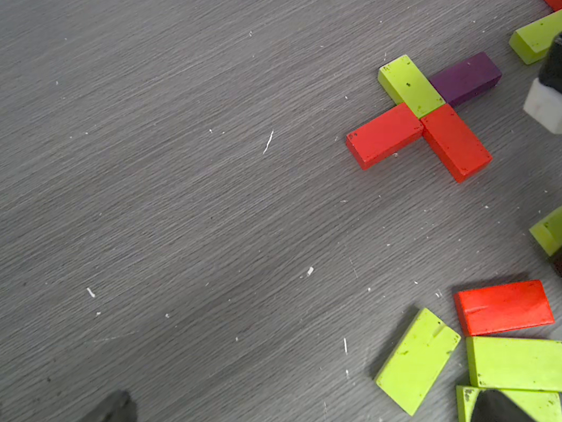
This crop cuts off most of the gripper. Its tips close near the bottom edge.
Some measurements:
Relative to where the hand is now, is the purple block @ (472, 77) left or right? Right
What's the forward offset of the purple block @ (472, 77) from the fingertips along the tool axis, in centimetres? 26.7 centimetres
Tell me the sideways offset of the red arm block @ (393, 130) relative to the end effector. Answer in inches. 3.1 inches right
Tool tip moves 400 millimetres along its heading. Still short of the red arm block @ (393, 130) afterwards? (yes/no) No
